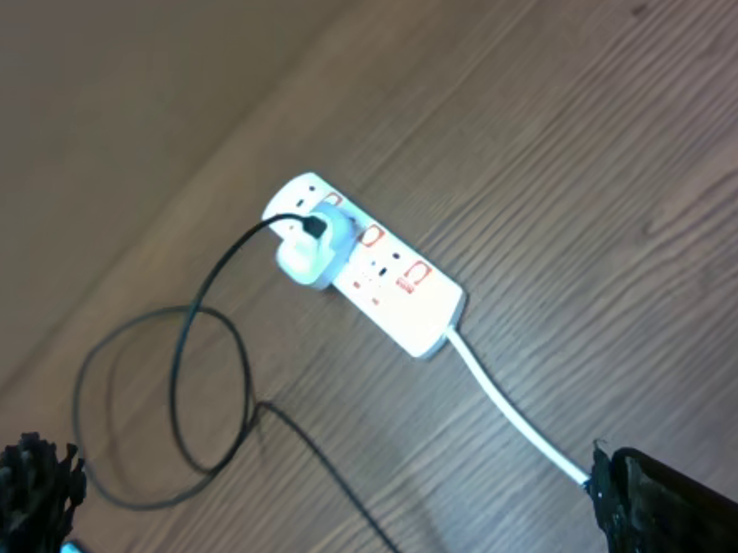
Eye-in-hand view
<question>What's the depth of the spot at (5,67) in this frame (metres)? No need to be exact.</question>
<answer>0.40 metres</answer>
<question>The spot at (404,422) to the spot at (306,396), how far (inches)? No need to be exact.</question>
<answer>4 inches</answer>
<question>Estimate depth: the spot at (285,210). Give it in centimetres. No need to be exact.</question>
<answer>50 centimetres</answer>
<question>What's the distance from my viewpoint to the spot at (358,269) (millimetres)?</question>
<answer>458 millimetres</answer>
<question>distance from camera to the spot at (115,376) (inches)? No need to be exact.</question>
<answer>22 inches</answer>
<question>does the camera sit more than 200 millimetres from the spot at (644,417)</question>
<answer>yes</answer>
